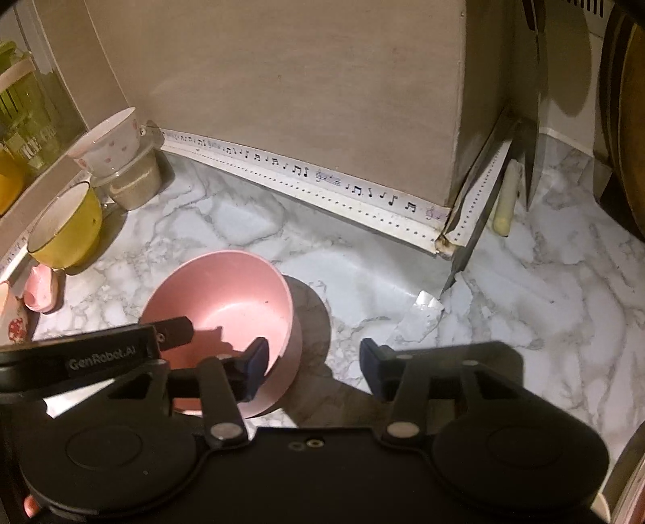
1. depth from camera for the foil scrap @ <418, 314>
213 mm
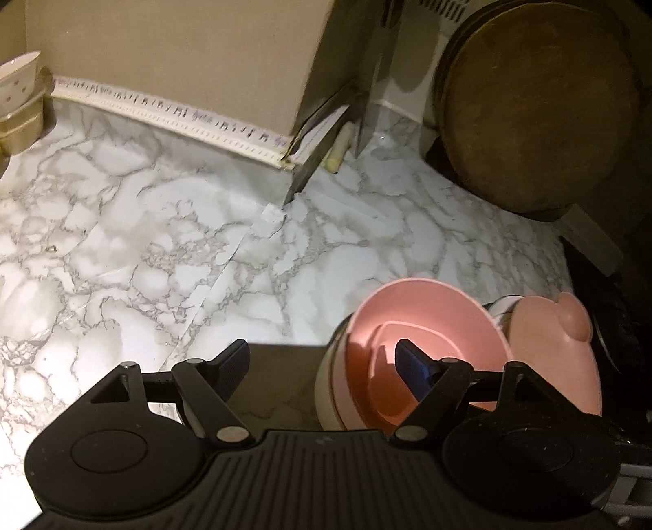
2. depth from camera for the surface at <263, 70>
204 mm
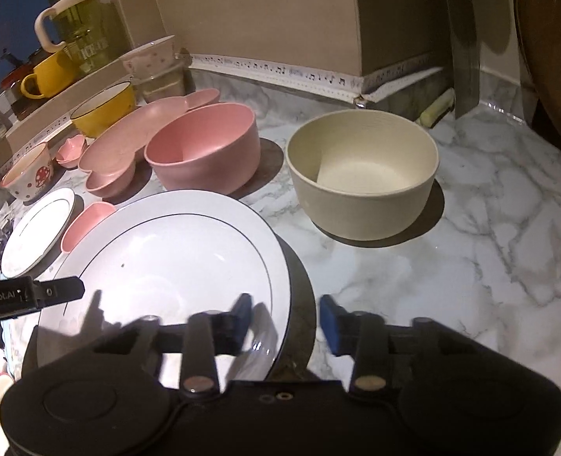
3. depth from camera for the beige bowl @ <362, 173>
262 mm
